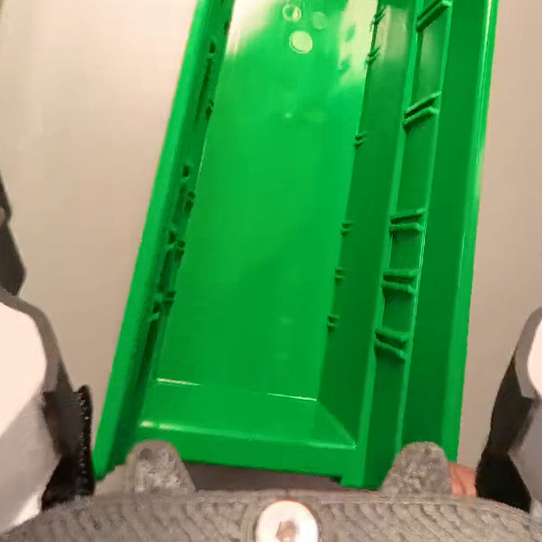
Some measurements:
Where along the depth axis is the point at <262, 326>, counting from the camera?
I'd estimate 0.262m.
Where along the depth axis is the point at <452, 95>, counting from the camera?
I'd estimate 0.187m.
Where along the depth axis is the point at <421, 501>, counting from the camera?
I'd estimate 0.058m.
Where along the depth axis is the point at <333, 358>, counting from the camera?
I'd estimate 0.257m.
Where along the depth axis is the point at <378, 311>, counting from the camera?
I'd estimate 0.220m.
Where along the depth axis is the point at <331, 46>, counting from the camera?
I'd estimate 0.262m.
